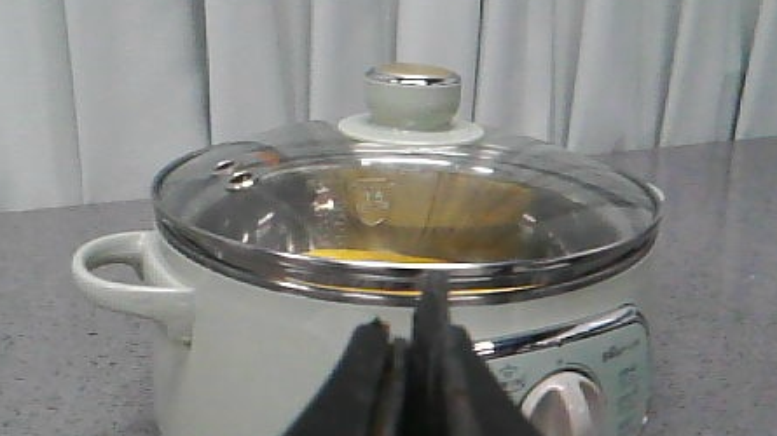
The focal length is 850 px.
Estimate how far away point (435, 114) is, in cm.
39.4
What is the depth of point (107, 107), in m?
0.77
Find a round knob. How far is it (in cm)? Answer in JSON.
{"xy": [564, 407], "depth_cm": 32.1}
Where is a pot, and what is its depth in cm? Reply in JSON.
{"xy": [222, 258], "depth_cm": 33.5}
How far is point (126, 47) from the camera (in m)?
0.76
